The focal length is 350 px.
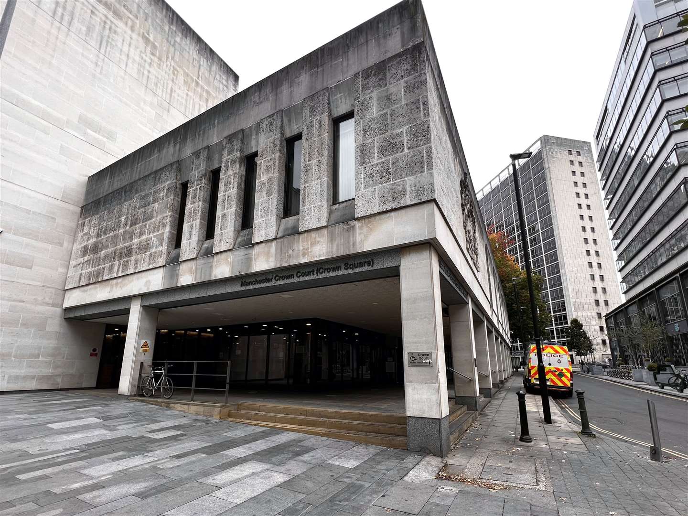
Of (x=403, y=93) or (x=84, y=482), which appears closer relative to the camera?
(x=84, y=482)

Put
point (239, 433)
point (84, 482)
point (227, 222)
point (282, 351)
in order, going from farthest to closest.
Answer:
point (282, 351) > point (227, 222) > point (239, 433) > point (84, 482)

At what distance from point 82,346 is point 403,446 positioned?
17.9 metres

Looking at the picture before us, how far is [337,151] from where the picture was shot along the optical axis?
10.3m

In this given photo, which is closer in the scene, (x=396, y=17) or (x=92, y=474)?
(x=92, y=474)

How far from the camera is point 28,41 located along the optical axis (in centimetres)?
1666

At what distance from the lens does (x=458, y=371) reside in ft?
39.7

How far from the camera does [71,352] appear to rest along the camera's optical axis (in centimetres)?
1728

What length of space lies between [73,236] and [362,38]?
17008mm

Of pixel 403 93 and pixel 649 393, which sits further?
pixel 649 393

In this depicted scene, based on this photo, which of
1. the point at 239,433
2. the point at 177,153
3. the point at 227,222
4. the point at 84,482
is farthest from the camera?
the point at 177,153

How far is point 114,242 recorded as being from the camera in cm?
1573

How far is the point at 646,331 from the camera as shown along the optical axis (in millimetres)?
32188

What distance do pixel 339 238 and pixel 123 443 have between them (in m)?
6.41

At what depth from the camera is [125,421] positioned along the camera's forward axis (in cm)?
934

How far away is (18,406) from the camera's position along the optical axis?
11.3m

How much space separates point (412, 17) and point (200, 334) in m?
19.1

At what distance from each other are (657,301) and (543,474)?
43918 millimetres

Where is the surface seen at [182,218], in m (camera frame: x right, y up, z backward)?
(-6.48, 1.58, -14.15)

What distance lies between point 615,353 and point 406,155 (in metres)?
64.7

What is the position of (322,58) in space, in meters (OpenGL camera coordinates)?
(-0.67, 6.16, -10.88)

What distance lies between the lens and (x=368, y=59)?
32.4 feet

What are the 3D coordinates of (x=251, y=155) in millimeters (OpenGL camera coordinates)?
(-3205, 3551, -12148)
